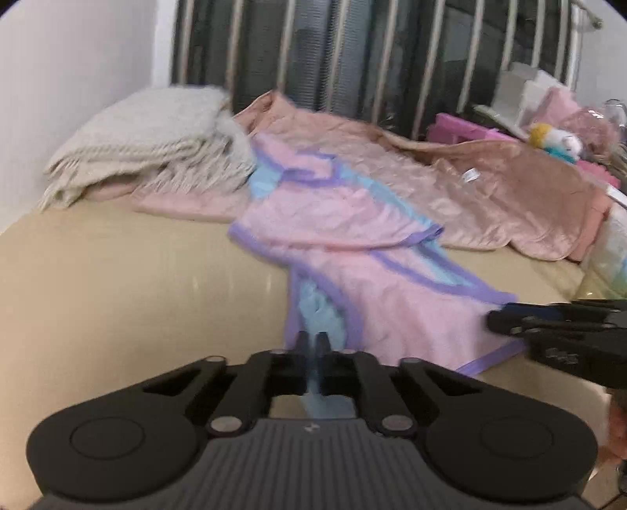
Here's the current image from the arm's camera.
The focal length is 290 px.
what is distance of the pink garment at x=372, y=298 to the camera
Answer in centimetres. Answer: 22.0 cm
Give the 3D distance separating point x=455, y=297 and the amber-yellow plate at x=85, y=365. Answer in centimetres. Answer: No amber-yellow plate in view
